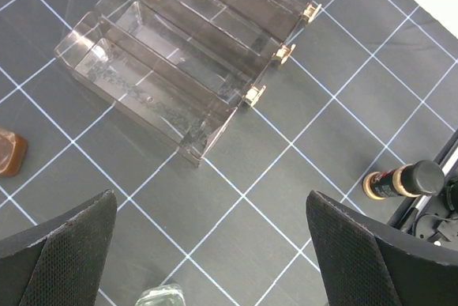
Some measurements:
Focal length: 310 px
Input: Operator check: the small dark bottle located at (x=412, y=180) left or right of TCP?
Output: right
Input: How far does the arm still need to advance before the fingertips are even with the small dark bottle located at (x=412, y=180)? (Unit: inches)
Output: 4.9 in
